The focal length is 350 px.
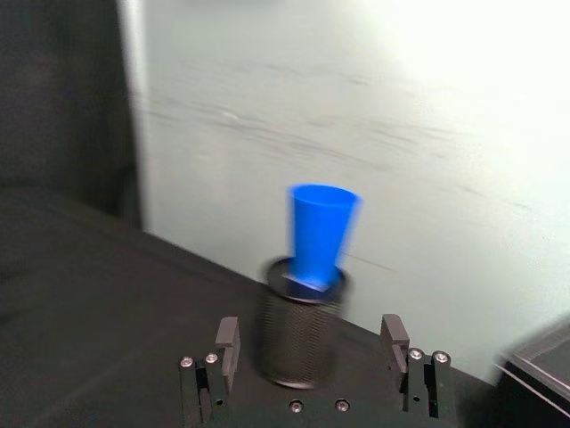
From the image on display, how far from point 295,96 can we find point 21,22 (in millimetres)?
542

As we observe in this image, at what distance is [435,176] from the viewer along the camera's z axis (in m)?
0.576

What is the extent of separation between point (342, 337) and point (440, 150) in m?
0.347

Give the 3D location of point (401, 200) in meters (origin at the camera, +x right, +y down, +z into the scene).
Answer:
(0.206, -0.025, 0.619)

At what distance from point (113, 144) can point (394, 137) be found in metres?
0.702

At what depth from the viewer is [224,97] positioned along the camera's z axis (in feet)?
2.582

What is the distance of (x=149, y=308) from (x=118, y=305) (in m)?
0.037

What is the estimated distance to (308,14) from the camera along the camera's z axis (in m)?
0.631

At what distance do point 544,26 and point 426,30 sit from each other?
149 mm

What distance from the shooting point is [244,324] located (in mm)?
406

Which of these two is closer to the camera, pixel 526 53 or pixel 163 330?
pixel 163 330

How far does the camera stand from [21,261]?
478 millimetres

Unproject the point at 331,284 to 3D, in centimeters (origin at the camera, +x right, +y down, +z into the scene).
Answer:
(4.4, 6.5, 32.7)

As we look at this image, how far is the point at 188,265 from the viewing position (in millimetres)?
516

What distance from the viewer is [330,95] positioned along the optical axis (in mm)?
644

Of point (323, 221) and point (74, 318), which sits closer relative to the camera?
point (323, 221)

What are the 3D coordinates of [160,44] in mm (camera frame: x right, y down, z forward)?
(-305, -421, 859)

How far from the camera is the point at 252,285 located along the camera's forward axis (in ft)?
1.581

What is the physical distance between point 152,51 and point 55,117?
0.944 feet

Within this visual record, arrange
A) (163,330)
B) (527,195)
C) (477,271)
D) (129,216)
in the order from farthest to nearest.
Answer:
(129,216), (477,271), (527,195), (163,330)

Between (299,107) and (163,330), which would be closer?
(163,330)

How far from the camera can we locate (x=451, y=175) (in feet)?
1.844

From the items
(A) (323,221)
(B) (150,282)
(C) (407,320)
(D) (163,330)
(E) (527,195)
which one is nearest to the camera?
(A) (323,221)
